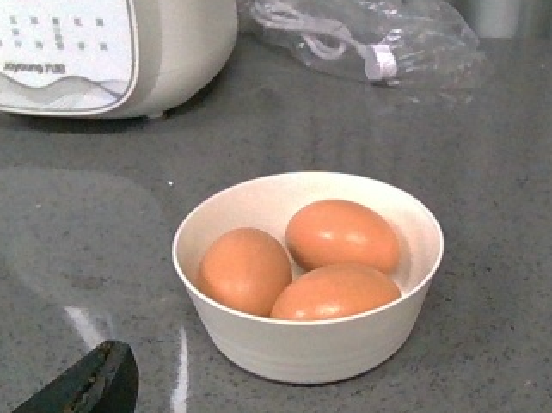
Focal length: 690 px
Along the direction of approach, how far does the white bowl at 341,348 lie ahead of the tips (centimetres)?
13.1

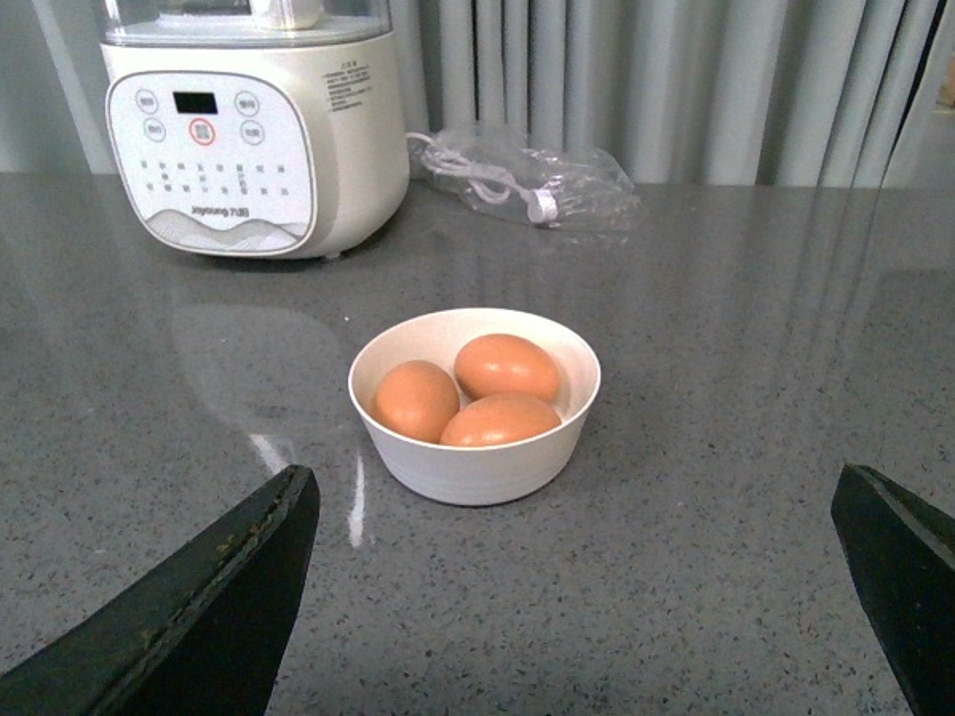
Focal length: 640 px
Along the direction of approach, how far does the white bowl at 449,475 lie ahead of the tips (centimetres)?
12.9

